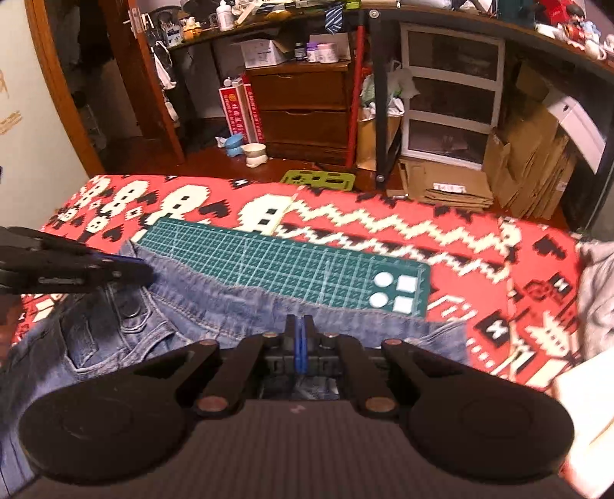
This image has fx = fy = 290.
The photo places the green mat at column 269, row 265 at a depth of 23.9 centimetres.
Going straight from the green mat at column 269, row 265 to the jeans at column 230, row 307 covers 5.3 centimetres.
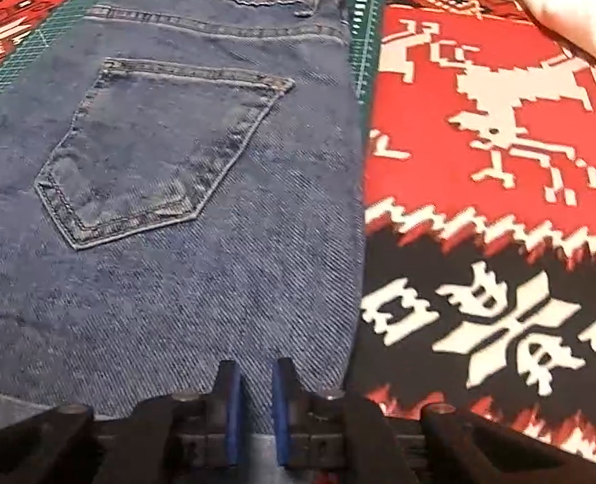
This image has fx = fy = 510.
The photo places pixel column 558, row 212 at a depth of 21.8 centimetres.
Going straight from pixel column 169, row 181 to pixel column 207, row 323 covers 7.5 centimetres.
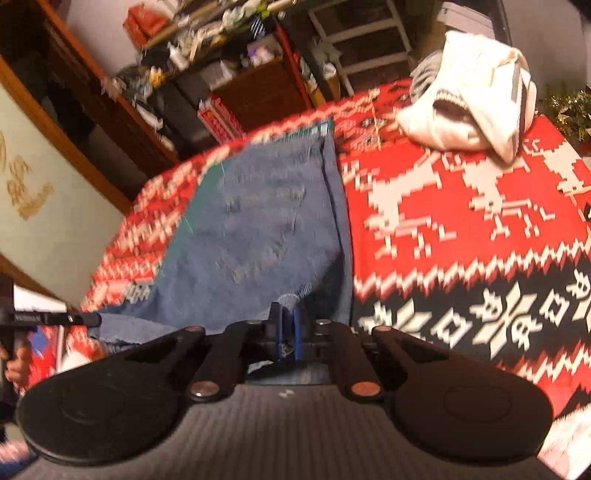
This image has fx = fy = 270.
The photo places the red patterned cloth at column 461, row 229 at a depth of 21.6 centimetres.
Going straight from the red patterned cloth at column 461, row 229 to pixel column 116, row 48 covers 253.1 centimetres.
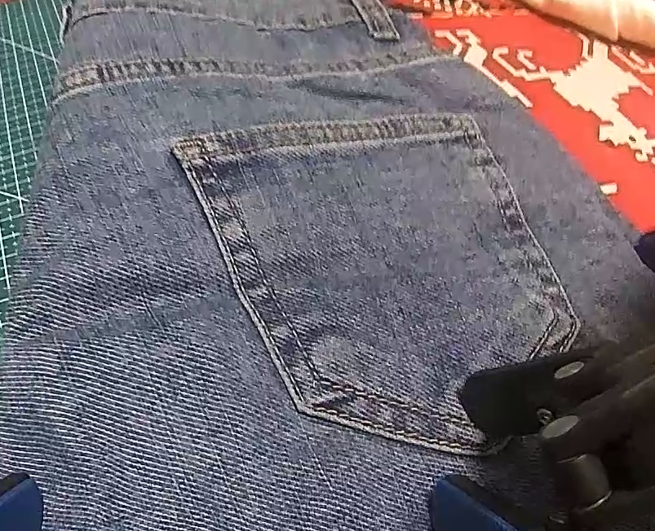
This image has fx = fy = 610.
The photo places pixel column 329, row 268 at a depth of 18.6 centimetres.
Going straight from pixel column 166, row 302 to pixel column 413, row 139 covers 11.3 centimetres.
